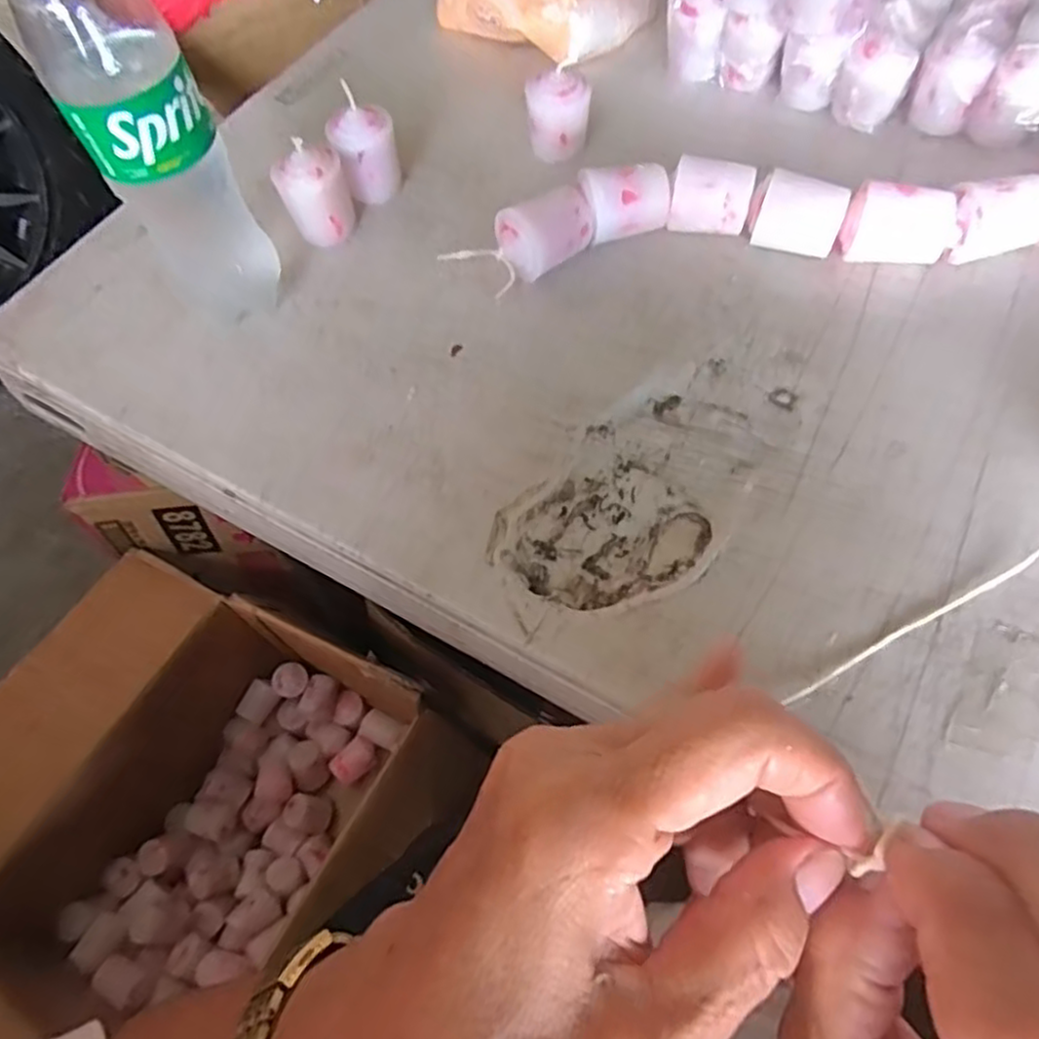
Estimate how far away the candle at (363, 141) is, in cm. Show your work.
Opposite edges: (340, 79), (393, 196)
Actual size ~ 7.5 cm
Size in pixels = sqrt((393 - 340)**2 + (196 - 79)**2) = 128 px
Focal length ~ 710 px
Distance from the camera = focal length * actual size / size in pixels = 710 * 7.5 / 128 = 41.6 cm
